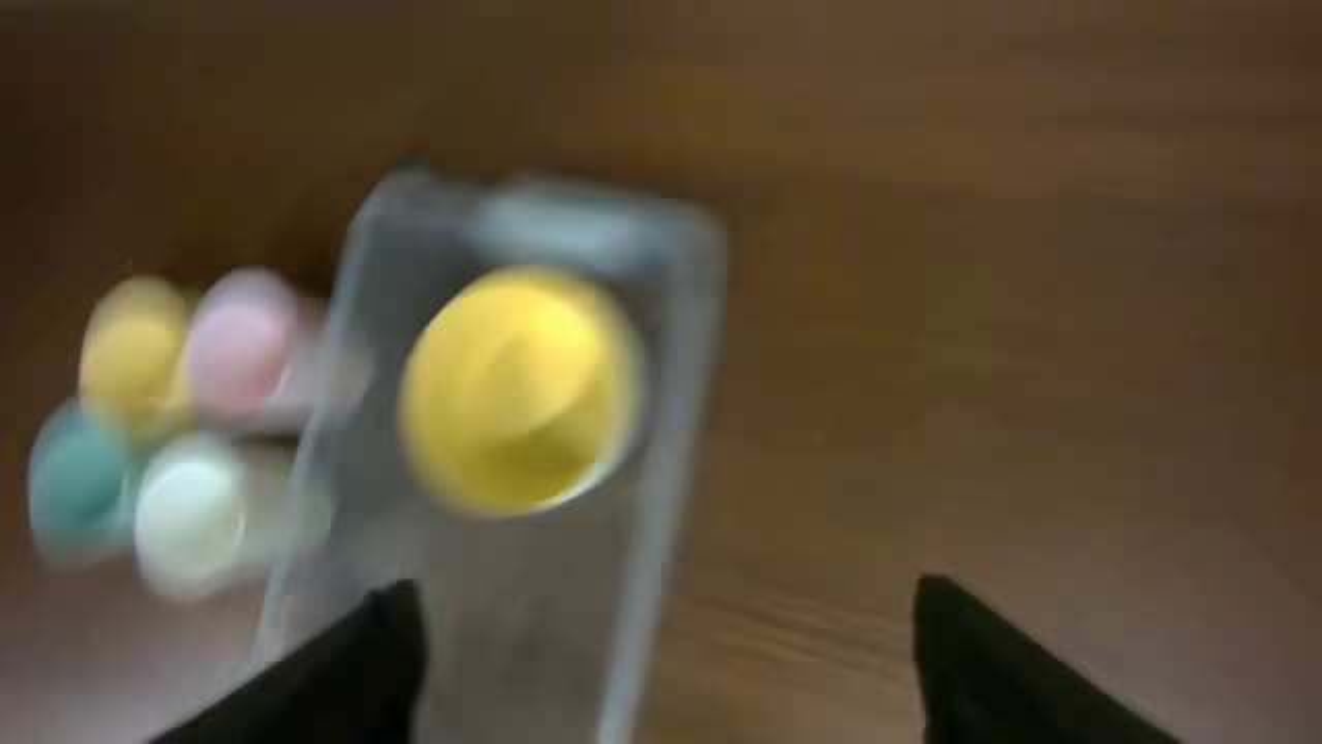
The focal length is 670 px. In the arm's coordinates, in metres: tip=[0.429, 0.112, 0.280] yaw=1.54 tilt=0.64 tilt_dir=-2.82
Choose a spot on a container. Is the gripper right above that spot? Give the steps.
Container: pixel (666, 393)
Where the gripper would land: (784, 517)
Error right in the image ≈ -0.067 m
Error up in the image ≈ 0.070 m
Image right, in the arm's axes = (cos(yaw), sin(yaw)) = (cos(1.54), sin(1.54)) = (0.031, 1.000)
Image up, in the arm's axes = (-sin(yaw), cos(yaw)) = (-1.000, 0.031)
Move = error right × image right + error up × image up = -0.067 × (0.031, 1.000) + 0.070 × (-1.000, 0.031) = (-0.072, -0.065) m
Goal = tip + move = (0.429, 0.112) + (-0.072, -0.065) = (0.357, 0.047) m
Length of the move = √((-0.072)² + (-0.065)²) = 0.097 m
Lined up (within 0.02 m)? 0.097 ≥ 0.02, so no
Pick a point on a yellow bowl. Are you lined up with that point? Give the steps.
Yellow bowl: pixel (519, 389)
Where the gripper would land: (784, 517)
Error right in the image ≈ -0.149 m
Error up in the image ≈ 0.070 m
Image right, in the arm's axes = (cos(yaw), sin(yaw)) = (cos(1.54), sin(1.54)) = (0.031, 1.000)
Image up, in the arm's axes = (-sin(yaw), cos(yaw)) = (-1.000, 0.031)
Move = error right × image right + error up × image up = -0.149 × (0.031, 1.000) + 0.070 × (-1.000, 0.031) = (-0.075, -0.147) m
Goal = tip + move = (0.429, 0.112) + (-0.075, -0.147) = (0.354, -0.035) m
Length of the move = √((-0.075)² + (-0.147)²) = 0.165 m
Lined up (within 0.02 m)? 0.165 ≥ 0.02, so no
